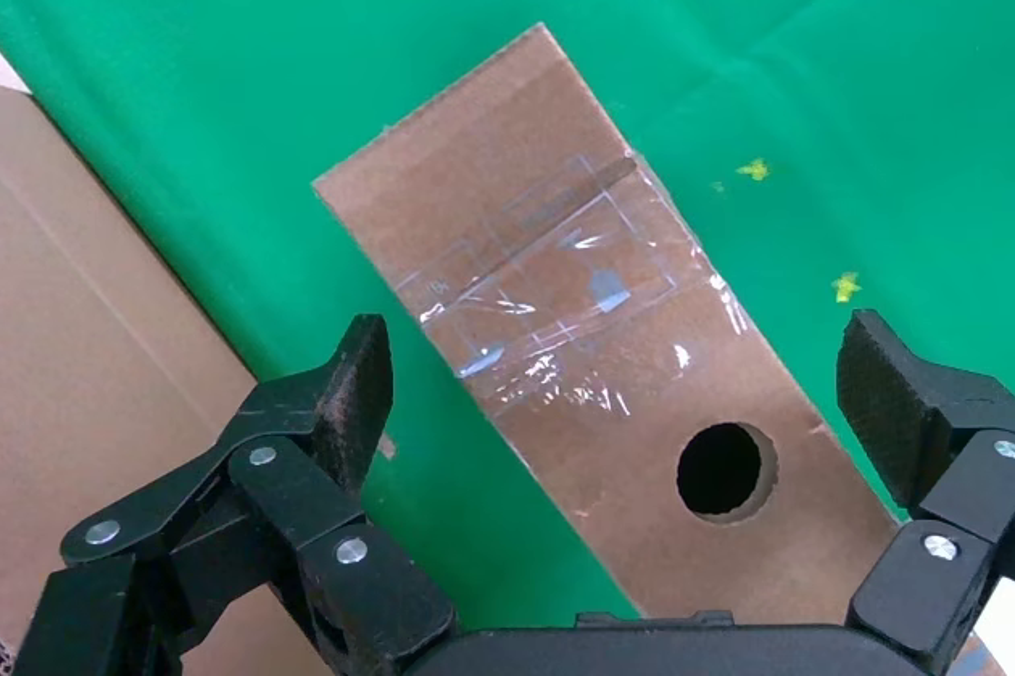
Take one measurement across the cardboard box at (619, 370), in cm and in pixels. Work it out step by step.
Physical size ≈ 5.0 cm
Edge pixels: (516, 447), (729, 289)
Size in the image = √((729 - 516)² + (447 - 289)²) = 265 px
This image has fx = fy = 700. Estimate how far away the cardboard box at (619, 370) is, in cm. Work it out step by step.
Depth = focal length · physical size / size in the image = 700 · 5.0 / 265 = 13.2 cm
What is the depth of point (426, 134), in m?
0.127
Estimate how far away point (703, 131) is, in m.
0.362
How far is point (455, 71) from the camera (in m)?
0.349
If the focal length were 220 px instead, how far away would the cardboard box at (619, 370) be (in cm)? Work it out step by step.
Depth = focal length · physical size / size in the image = 220 · 5.0 / 265 = 4.2 cm
